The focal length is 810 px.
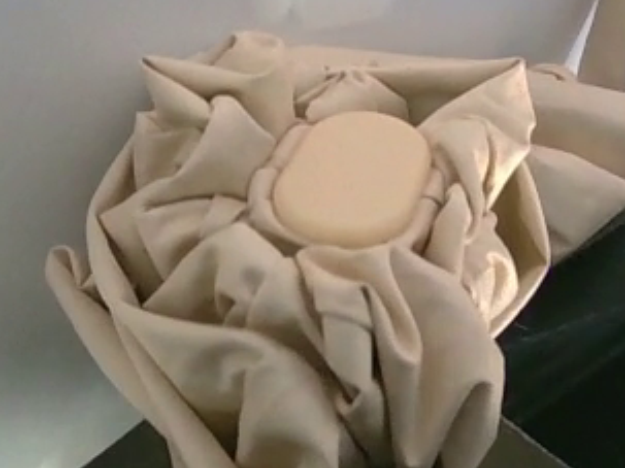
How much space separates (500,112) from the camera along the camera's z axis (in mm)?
116

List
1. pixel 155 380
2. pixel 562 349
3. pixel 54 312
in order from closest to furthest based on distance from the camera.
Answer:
pixel 155 380, pixel 54 312, pixel 562 349

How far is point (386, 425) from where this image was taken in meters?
0.091

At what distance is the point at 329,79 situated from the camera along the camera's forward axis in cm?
12.0

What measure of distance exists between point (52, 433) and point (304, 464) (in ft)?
0.212

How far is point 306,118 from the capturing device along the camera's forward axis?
11.4 cm

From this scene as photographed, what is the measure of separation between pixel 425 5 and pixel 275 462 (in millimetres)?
109

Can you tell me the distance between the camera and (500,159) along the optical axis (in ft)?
0.365

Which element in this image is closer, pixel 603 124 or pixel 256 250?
pixel 256 250

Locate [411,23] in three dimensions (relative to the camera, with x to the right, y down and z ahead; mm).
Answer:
(20, -43, 164)

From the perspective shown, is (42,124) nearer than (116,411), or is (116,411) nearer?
(42,124)

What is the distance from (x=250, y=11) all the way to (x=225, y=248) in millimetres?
46

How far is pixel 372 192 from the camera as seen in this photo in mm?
100

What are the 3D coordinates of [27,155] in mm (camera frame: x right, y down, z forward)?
(-36, -10, 102)

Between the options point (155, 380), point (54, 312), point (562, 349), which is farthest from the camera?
point (562, 349)

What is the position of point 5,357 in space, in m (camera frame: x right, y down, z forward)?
(-0.044, 0.018, 0.116)

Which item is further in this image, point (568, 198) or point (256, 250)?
point (568, 198)

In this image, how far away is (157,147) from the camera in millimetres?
111

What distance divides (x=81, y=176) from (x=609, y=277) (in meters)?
0.110

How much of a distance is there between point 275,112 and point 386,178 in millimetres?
21

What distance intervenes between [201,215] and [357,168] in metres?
0.021

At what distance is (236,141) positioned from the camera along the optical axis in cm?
10.6

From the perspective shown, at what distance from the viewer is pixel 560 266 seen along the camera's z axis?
0.174 meters
